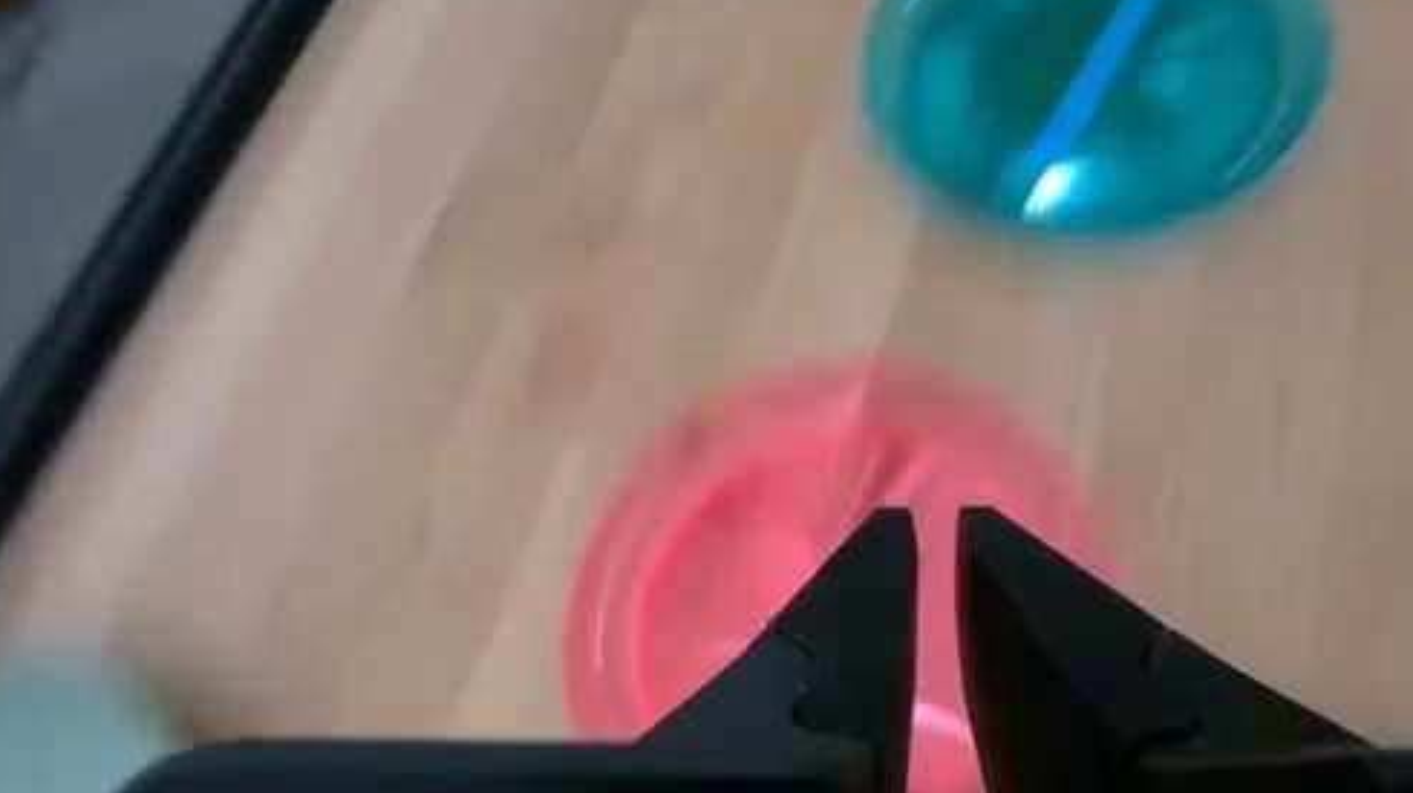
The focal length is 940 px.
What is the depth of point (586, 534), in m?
0.300
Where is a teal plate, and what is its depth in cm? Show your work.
Location: (1100, 41)
Edges: (866, 59), (1327, 59)
Size in pixels = 1327 - 866 = 461 px
Real size ~ 15.9 cm
Depth = focal length * real size / size in pixels = 940 * 15.9 / 461 = 32.4 cm
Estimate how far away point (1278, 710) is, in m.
0.062
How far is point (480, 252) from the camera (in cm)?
35.3
